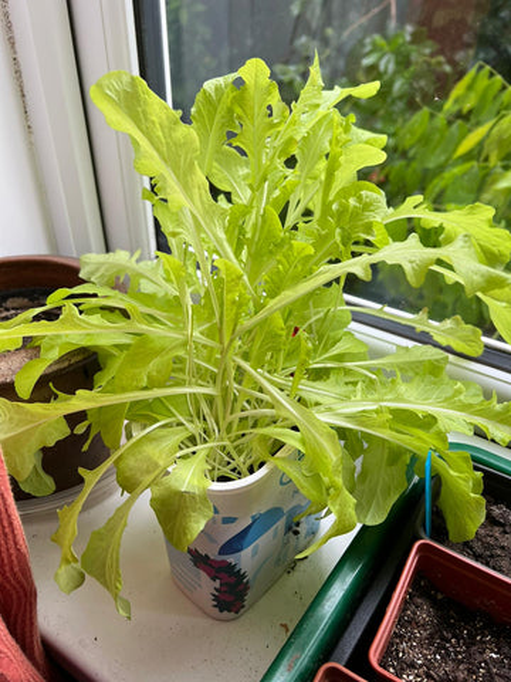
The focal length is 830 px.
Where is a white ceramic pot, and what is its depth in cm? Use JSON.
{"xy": [244, 543], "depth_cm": 62.4}
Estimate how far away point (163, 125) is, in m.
0.55
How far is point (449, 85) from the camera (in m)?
0.75
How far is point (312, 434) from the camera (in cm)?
55.9
